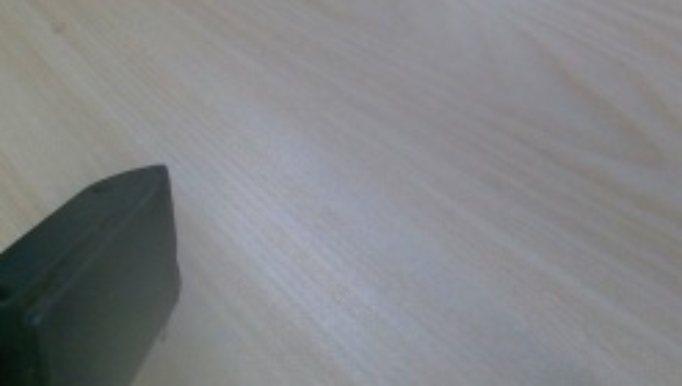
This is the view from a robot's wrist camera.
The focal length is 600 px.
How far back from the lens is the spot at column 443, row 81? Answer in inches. 7.6 in
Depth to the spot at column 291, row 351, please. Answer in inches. 6.0 in
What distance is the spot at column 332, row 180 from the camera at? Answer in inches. 7.0 in
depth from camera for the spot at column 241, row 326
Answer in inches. 6.3 in
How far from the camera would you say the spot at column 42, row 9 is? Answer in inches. 9.7 in
